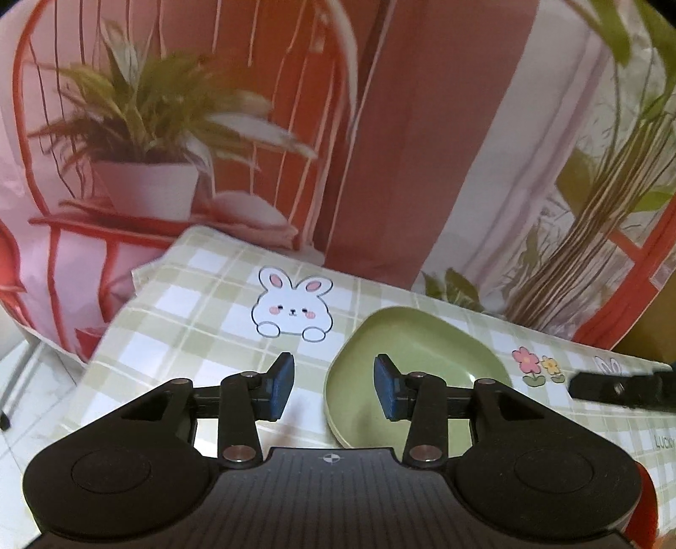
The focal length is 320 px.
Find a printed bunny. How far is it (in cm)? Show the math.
Pixel: (292, 308)
Edges: (257, 300), (331, 315)
Apparent size = √((331 − 257)² + (315 − 300)²) = 76 px
Physical size ≈ 7.1 cm
Depth = focal length × physical size ÷ apparent size = 320 × 7.1 ÷ 76 = 29.9 cm
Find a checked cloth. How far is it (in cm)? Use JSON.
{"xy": [203, 321], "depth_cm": 25.6}
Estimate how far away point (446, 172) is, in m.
0.276
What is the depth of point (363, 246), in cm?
36.2
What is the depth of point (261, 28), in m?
0.185
